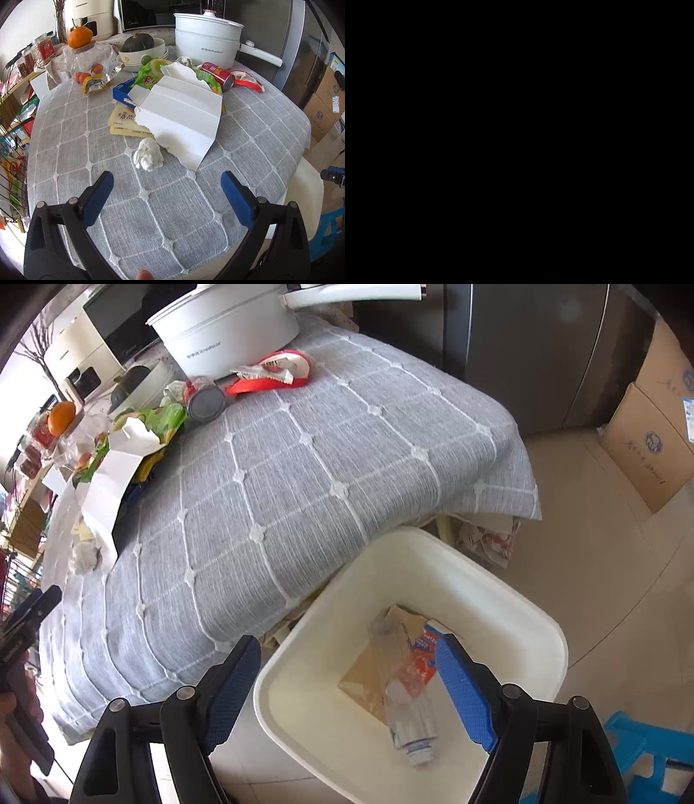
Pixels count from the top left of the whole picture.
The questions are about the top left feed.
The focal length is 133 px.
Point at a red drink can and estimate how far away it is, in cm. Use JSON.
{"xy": [218, 74], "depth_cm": 28.1}
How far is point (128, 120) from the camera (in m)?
0.214
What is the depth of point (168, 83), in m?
0.227
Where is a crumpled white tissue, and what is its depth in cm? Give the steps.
Position in the image: (149, 156)
Endpoints: (132, 160), (160, 150)
Size in pixels = √((160 - 132)² + (160 - 150)²) = 30 px
Real size ≈ 3.9 cm
Distance = focal length · real size / size in pixels = 133 · 3.9 / 30 = 17.3 cm
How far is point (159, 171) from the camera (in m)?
0.183
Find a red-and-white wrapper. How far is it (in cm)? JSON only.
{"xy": [248, 81], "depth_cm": 28.1}
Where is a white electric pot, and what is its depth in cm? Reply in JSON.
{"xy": [207, 41], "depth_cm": 28.6}
